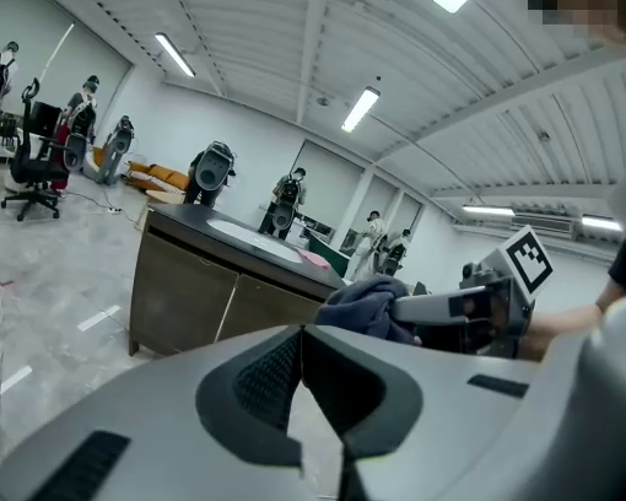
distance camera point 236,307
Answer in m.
approx. 0.627 m
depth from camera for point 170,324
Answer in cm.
approx. 59.8 cm
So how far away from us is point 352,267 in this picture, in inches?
approx. 151.4 in
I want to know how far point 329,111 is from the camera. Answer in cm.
approx. 285.1 cm
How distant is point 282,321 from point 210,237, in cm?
approx. 39.8 cm
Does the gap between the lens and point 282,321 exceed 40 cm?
yes
